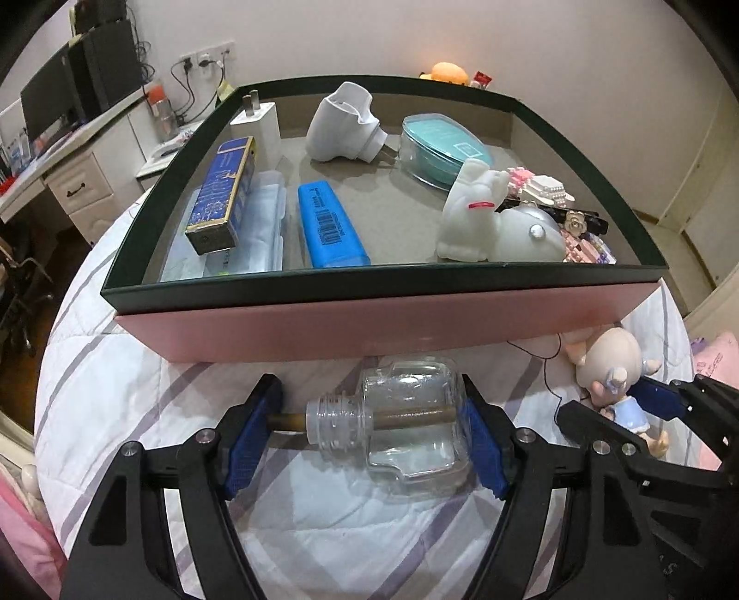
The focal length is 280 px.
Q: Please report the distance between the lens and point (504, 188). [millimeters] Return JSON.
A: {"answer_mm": 118}
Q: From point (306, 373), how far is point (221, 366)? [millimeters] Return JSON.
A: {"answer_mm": 41}
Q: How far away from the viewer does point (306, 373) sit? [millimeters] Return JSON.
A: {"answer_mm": 118}
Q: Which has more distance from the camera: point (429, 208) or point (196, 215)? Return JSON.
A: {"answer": "point (429, 208)"}
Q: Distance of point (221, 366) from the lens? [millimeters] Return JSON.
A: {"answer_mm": 117}
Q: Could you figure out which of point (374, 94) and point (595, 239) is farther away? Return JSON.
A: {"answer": "point (374, 94)"}
